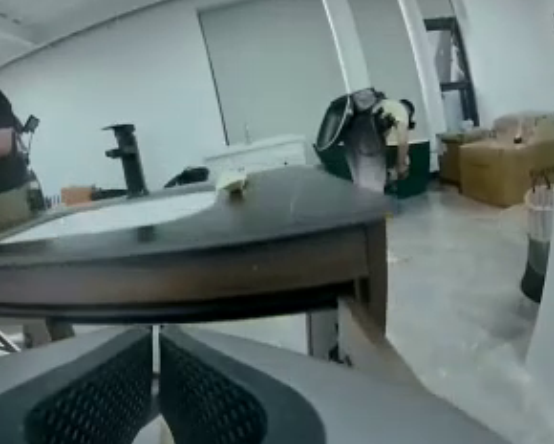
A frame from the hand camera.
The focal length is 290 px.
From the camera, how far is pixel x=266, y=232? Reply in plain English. Estimated at 0.27 meters.
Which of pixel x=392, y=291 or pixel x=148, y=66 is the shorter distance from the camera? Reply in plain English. Pixel x=392, y=291 is nearer.
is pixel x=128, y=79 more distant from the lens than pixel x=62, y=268 Yep.
